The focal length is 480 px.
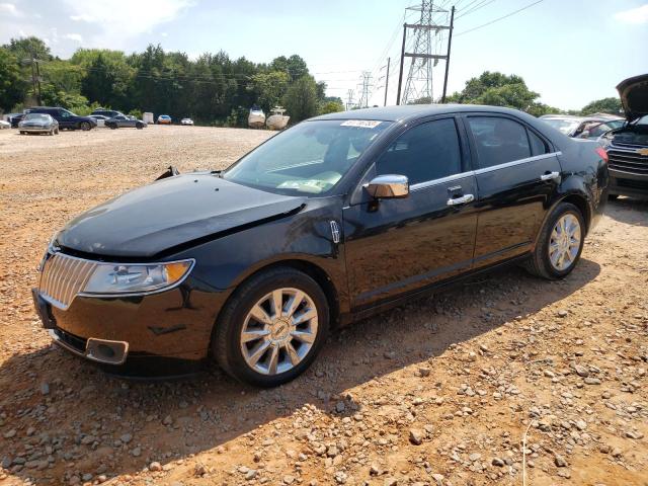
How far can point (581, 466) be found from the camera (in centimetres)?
235

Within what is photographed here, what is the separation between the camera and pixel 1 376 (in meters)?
3.01

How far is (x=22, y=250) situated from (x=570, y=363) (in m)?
5.40

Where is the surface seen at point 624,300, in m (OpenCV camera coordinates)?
(2.63, 0.50, 4.25)

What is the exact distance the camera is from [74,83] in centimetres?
7494

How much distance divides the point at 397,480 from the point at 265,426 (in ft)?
2.50

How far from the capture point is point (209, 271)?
2.53m

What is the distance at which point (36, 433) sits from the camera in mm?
2529

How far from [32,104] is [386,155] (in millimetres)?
73817

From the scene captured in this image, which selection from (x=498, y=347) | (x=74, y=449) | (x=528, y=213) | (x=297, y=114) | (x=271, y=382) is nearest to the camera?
(x=74, y=449)

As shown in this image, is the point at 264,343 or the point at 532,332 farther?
the point at 532,332

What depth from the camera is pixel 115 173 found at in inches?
438

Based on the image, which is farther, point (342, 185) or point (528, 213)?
point (528, 213)

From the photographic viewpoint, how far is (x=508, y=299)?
425 cm

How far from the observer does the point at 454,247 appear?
3619mm

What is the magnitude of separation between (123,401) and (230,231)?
1.19 meters

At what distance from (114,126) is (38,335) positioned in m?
45.4

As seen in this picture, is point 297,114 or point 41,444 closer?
point 41,444

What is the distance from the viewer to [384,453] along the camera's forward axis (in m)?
2.44

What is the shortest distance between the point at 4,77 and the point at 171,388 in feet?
237

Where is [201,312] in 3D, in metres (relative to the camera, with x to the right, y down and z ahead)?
(-0.64, 0.36, 2.54)

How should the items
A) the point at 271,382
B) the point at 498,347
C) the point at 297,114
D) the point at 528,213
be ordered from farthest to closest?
the point at 297,114, the point at 528,213, the point at 498,347, the point at 271,382

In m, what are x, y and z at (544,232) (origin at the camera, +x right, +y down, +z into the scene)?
(1.96, -0.09, 4.30)
